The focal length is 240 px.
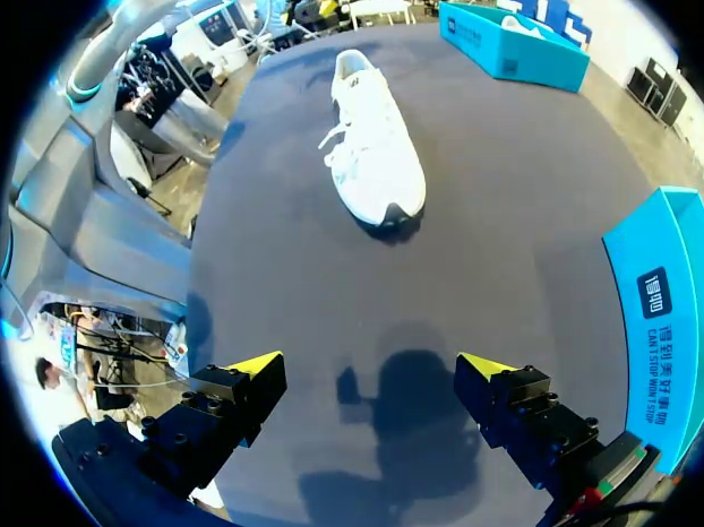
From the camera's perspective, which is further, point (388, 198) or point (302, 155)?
point (302, 155)

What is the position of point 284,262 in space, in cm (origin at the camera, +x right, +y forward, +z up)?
(-8.5, 29.4, 0.1)

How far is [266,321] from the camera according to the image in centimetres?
27.5

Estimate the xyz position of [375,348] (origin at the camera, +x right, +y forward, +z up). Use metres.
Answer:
(0.023, 0.235, -0.088)

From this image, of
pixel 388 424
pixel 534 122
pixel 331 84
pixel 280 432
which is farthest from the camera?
pixel 331 84

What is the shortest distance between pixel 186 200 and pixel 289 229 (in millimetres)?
2018

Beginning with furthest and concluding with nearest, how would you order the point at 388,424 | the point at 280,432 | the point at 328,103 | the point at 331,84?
the point at 331,84, the point at 328,103, the point at 280,432, the point at 388,424

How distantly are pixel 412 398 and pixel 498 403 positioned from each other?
0.167m

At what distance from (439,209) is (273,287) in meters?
0.225

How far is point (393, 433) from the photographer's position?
0.656ft

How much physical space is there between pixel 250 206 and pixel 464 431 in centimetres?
41.5

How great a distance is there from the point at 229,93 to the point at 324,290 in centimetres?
362.7

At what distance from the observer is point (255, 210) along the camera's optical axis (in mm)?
338

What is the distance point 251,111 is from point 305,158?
30.4 centimetres

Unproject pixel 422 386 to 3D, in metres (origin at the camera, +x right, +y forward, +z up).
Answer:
(0.070, 0.211, -0.124)

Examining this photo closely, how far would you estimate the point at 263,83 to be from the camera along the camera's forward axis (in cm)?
53.2

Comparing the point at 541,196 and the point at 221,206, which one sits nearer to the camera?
the point at 541,196

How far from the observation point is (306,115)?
0.395 meters

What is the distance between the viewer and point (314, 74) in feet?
1.538

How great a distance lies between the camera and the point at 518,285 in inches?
8.49

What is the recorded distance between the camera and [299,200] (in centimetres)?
32.2

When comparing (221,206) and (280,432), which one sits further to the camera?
(221,206)

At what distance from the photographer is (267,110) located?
0.446m
